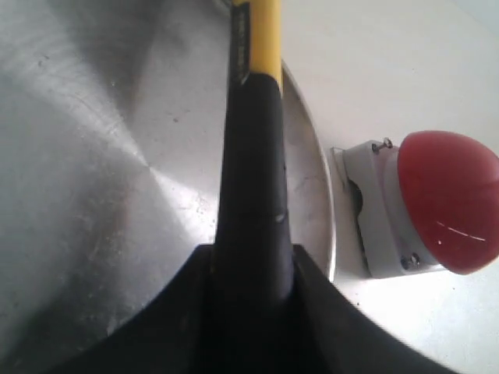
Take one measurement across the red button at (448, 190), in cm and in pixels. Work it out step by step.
True span ≈ 7.8 cm
Endpoints: (448, 132), (448, 268)
Span in pixels = 268 − 132 = 136 px
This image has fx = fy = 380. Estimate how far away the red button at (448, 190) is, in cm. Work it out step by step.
Depth = focal length × true span ÷ span in pixels = 380 × 7.8 ÷ 136 = 21.8 cm
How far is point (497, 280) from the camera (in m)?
0.372
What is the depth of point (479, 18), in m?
0.619
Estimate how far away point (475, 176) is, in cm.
20.9
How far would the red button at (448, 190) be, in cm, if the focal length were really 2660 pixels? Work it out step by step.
Depth = focal length × true span ÷ span in pixels = 2660 × 7.8 ÷ 136 = 152.6 cm
